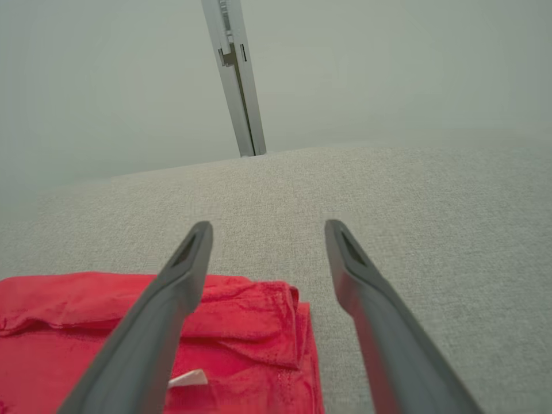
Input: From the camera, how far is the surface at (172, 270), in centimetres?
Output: Around 8.2 cm.
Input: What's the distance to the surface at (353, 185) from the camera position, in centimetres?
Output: Around 33.0 cm.
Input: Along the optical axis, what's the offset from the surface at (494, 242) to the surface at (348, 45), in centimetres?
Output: Around 37.4 cm.
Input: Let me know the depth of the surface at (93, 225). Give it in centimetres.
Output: Around 33.8 cm.
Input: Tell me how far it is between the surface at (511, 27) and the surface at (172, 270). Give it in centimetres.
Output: Around 80.5 cm.
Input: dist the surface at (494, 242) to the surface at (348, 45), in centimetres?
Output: Around 53.0 cm.
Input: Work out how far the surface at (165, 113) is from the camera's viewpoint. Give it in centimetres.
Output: Around 70.4 cm.
